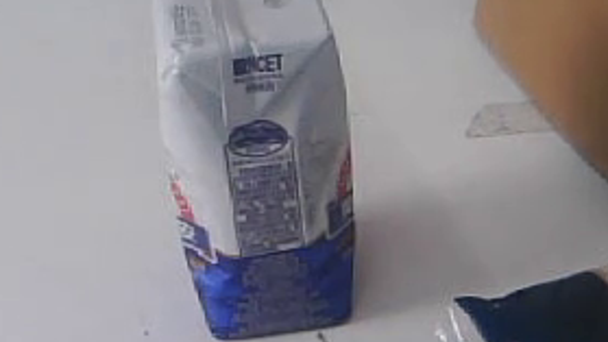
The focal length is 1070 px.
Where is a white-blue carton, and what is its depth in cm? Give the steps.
Position in the image: (258, 155)
Edge pixels: (167, 159), (349, 141)
Span in pixels = √((349 - 167)² + (159 - 141)²) = 183 px
True span ≈ 5.0 cm
Distance = focal length × true span / span in pixels = 1070 × 5.0 / 183 = 29.2 cm
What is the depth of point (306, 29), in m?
0.267
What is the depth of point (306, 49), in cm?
26.5
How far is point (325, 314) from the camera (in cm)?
32.5
